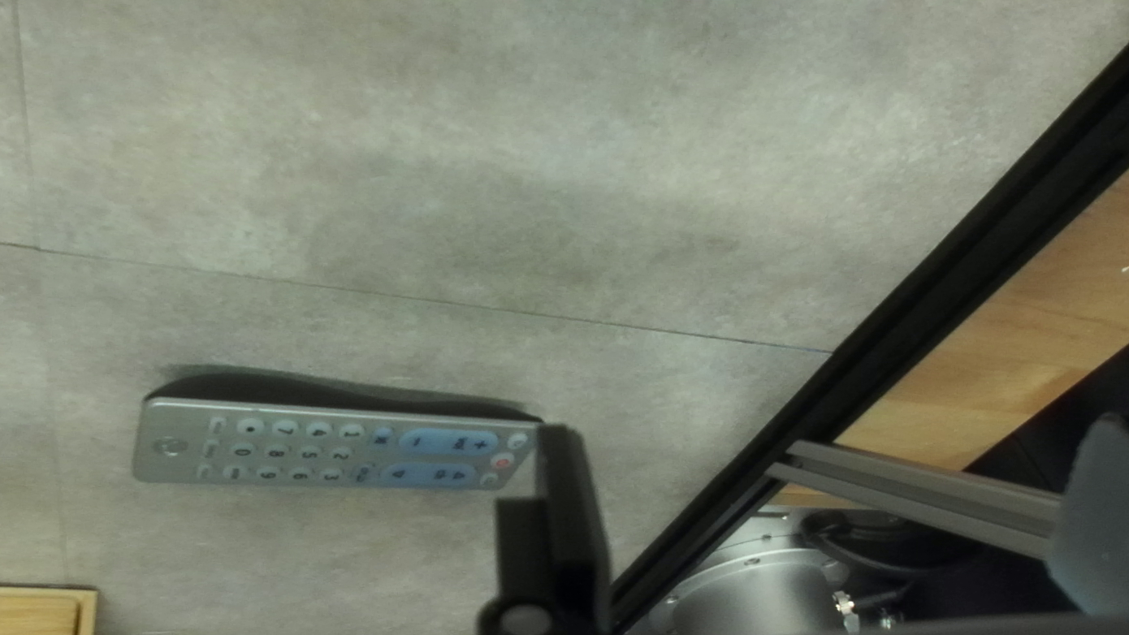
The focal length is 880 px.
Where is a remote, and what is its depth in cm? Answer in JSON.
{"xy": [238, 428], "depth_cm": 30.3}
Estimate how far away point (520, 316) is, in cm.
31.8
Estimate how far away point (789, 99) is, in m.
0.259
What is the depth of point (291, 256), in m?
0.278
